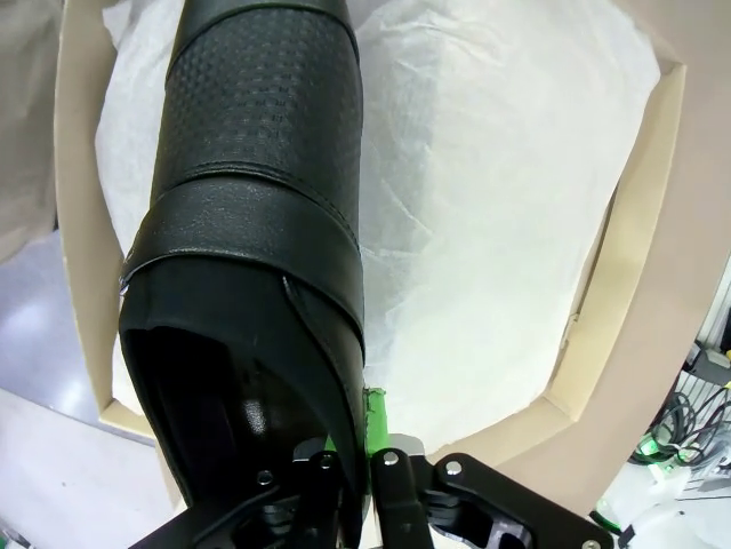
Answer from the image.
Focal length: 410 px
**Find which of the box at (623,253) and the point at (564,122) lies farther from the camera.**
The box at (623,253)

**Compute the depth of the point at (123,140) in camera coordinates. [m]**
0.204 m

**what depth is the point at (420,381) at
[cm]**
24.2 cm

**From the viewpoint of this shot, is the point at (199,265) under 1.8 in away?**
No

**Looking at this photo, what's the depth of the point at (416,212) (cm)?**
19.3 cm

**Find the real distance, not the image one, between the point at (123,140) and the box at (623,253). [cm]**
37.4 cm

